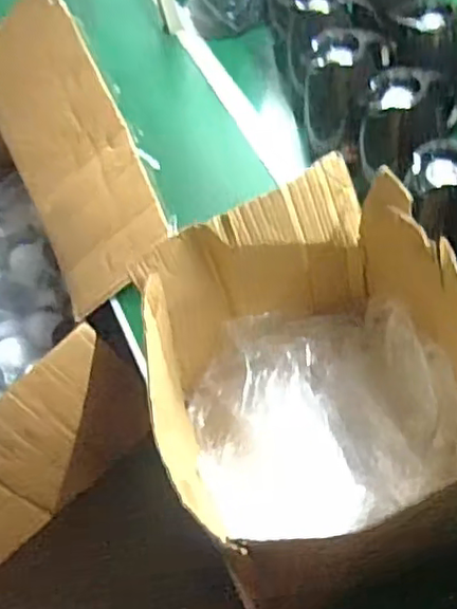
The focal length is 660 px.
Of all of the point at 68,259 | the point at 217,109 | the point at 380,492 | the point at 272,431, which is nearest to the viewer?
the point at 380,492

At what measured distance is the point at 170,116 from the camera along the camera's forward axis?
48.34 inches

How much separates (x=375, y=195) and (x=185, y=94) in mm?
600

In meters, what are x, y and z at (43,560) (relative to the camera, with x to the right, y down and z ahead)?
(-0.325, 0.457, 1.172)

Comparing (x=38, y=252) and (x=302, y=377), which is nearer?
(x=302, y=377)

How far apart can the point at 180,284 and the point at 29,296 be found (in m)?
0.58

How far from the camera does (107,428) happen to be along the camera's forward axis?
114.2 cm

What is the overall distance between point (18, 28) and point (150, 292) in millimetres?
711

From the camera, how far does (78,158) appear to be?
3.776ft

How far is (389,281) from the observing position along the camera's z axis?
0.80 metres

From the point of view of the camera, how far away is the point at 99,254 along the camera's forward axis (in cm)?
108.0

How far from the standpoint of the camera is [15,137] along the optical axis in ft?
4.02

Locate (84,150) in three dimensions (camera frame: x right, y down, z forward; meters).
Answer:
(-0.222, -0.236, 1.148)

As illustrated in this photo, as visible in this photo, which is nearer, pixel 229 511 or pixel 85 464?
pixel 229 511

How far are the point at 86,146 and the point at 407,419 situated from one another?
68.5 centimetres

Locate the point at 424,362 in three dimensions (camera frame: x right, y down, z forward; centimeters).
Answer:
(23.3, 6.9, 76.2)

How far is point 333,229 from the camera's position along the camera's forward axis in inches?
31.49

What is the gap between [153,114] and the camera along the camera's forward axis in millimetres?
1224

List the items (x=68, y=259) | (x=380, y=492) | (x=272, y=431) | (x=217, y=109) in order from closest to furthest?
(x=380, y=492), (x=272, y=431), (x=68, y=259), (x=217, y=109)

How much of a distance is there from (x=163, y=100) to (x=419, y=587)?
0.93m

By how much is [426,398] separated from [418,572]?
0.21 metres

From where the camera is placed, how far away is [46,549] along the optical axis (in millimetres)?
1170

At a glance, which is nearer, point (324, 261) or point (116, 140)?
point (324, 261)
